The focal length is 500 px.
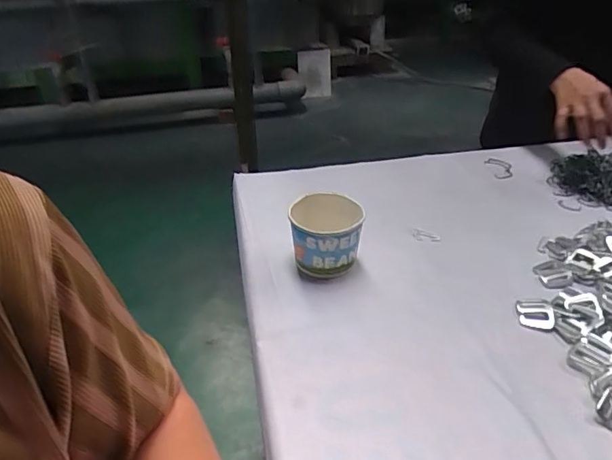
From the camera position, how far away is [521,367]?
51.1 centimetres

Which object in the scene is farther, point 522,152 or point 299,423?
point 522,152

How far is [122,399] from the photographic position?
0.903ft

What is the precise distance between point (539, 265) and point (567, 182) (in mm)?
231

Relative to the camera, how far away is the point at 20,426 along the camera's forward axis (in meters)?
0.207

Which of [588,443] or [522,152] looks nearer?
[588,443]

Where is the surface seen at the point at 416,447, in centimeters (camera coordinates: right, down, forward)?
(9.7, 19.1, 44.1)

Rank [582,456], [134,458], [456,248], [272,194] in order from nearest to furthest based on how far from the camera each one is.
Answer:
[134,458]
[582,456]
[456,248]
[272,194]

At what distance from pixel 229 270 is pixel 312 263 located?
1228 millimetres

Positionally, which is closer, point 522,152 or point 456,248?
point 456,248

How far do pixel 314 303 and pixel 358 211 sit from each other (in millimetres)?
126

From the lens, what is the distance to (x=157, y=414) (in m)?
0.316

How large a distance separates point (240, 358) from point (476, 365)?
1.103 metres

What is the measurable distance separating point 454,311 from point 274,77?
2371mm

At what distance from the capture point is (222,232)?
6.457ft

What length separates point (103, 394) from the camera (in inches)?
10.26

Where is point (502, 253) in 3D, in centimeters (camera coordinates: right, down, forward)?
(25.9, 3.1, 66.4)

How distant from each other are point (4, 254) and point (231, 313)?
148.2cm

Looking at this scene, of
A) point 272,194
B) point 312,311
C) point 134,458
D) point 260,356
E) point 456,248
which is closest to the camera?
point 134,458

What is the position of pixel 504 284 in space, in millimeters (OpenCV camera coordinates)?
(242, 67, 614)

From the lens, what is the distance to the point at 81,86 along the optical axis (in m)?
2.623

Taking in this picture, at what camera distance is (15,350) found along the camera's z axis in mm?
198

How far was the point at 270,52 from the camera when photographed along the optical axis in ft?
9.113
